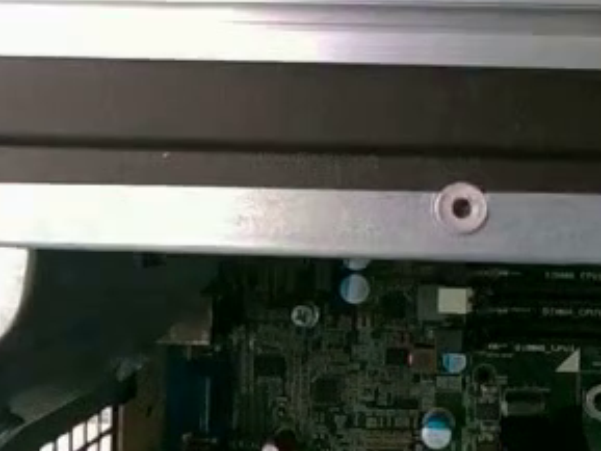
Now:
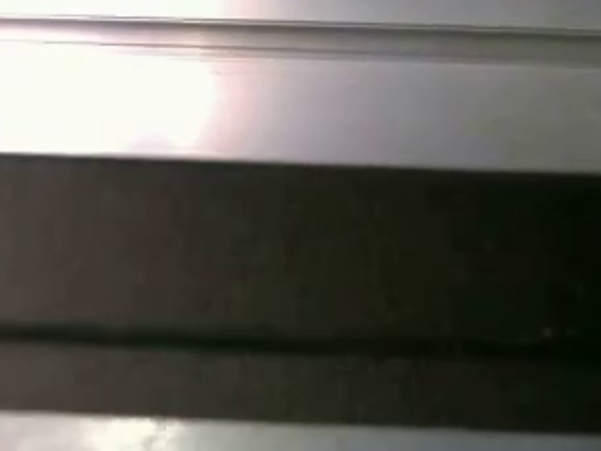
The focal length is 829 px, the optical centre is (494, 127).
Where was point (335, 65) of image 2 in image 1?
[599, 41]
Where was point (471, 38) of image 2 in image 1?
out of view
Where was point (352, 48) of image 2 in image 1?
out of view
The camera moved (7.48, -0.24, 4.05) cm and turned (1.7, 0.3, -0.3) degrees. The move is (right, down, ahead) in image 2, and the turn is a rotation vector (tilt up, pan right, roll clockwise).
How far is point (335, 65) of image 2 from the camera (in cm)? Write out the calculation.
In image 1: (599, 41)
Lens distortion: small
With the camera's turn undone = (599, 41) rotated by (-1.7, -0.3, 0.3) degrees = (595, 66)
Disparity in x = 595 - 335 = 260 px
Pixels from centre = 595 - 494 = 101 px
Depth = (focal length * move right - pixels from centre * move ahead) / disparity = (829 * 7.48 - 101 * 4.05) / 260 = (6200.92 - 409.05) / 260 = 5791.87 / 260 = 22.3 cm
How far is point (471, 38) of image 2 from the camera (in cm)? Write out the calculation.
In image 1: out of view, so can't triangulate
Depth by eye: about 22.3 cm
